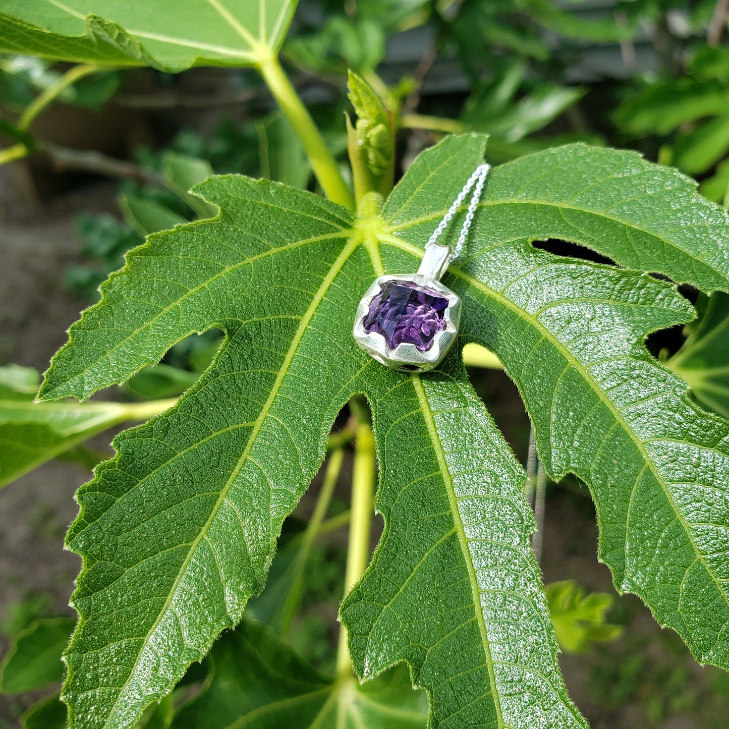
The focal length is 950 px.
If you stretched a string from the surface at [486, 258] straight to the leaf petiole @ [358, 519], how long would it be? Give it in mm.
Around 65 millimeters.
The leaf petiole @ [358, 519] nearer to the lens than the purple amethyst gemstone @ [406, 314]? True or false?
False
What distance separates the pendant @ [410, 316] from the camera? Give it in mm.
It's about 152 millimeters away.
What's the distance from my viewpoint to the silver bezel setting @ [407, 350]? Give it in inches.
Looks like 5.9 inches.
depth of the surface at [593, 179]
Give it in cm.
It's about 16.3 centimeters away.
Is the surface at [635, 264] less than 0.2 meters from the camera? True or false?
True
